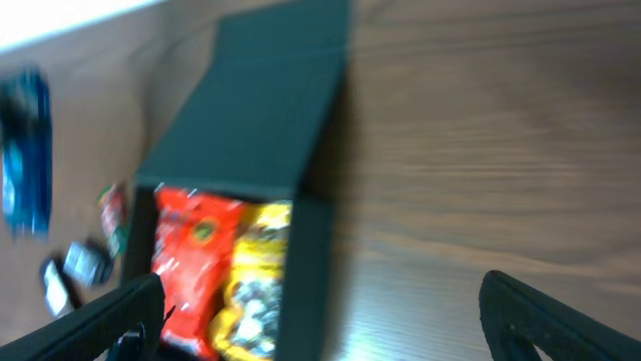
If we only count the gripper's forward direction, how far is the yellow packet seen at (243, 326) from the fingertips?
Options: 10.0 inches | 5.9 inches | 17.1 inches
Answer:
5.9 inches
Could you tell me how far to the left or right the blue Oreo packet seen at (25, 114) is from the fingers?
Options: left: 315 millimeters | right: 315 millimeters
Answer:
left: 315 millimeters
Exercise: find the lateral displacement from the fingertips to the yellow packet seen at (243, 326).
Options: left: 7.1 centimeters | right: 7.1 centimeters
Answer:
left: 7.1 centimeters
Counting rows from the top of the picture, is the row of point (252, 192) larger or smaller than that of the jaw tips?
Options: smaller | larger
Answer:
smaller
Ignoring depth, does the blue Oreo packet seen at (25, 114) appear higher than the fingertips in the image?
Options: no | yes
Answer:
yes
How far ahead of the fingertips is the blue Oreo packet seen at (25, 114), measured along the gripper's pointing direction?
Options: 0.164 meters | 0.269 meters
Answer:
0.269 meters
